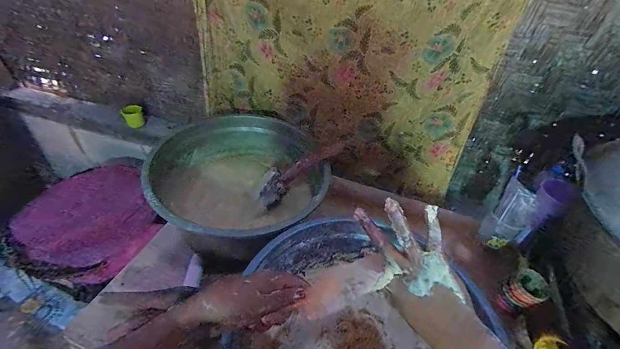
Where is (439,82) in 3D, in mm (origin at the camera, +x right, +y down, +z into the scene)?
(328, -233, 742)

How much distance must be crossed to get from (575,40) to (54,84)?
2065 millimetres

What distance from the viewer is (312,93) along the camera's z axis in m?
0.851

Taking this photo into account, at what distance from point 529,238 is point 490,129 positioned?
0.324 m

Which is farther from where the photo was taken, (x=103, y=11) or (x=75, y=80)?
(x=75, y=80)

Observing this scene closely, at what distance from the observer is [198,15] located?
2.708 feet

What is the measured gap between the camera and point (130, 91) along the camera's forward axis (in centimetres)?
134.2

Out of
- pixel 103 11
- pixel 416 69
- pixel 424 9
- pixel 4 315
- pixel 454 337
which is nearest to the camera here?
pixel 454 337

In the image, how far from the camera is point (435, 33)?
66.2 cm

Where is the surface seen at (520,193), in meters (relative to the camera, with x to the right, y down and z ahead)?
(0.452, 0.042, 0.632)

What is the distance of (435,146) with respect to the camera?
0.843 metres

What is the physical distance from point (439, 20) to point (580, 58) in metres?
0.365

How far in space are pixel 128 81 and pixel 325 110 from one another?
3.221 feet

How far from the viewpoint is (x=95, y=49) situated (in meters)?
1.236

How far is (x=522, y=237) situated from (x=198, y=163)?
88.8 centimetres

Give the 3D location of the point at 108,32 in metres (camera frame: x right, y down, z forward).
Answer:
(-0.795, -0.558, 1.157)

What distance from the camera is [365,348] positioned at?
0.463 metres

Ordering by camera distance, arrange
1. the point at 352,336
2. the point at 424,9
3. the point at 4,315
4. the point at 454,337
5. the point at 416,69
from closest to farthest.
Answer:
the point at 454,337 < the point at 352,336 < the point at 424,9 < the point at 416,69 < the point at 4,315

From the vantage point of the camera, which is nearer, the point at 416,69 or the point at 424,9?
the point at 424,9

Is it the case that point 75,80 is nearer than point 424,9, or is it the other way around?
point 424,9

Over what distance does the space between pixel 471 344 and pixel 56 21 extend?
5.720ft

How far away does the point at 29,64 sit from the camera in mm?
1525

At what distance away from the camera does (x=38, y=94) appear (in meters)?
1.573
